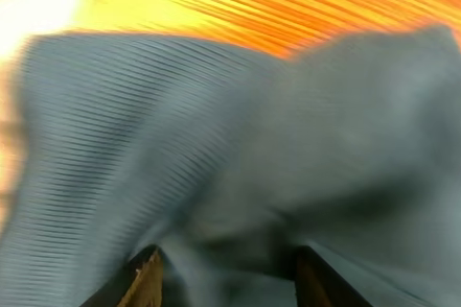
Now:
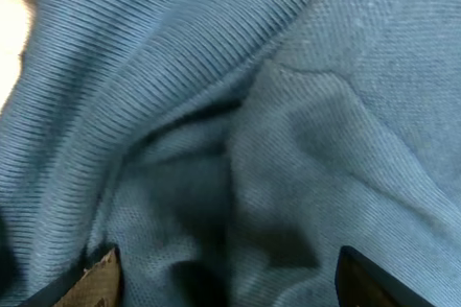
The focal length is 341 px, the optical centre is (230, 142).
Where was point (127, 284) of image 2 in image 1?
moved
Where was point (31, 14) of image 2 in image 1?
[22, 157]
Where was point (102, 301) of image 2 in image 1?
on the gripper
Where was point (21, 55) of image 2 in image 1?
[11, 196]
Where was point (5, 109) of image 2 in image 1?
out of view
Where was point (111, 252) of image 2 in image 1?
on the gripper
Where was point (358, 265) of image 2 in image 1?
on the gripper
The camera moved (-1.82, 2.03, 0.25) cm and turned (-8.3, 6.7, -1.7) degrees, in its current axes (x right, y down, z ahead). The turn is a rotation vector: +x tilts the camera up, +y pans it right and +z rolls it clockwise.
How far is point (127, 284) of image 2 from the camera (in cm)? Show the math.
In image 1: it moved, so can't triangulate
Estimated depth ≈ 9.7 cm
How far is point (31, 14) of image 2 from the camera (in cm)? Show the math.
In image 1: (22, 157)
Lens distortion: small
Without the rotation = (22, 157) rotated by (8.3, -6.7, 1.7) degrees = (-38, 99)
Disparity in y = 99 − 14 = 85 px
Pixels from centre = 99 − 142 = -43 px
Depth = (focal length × move down − pixels from centre × move ahead) / disparity = (341 × 2.03 − (-43) × 0.25) / 85 = (692.23 − (-10.75)) / 85 = 702.98 / 85 = 8.3 cm
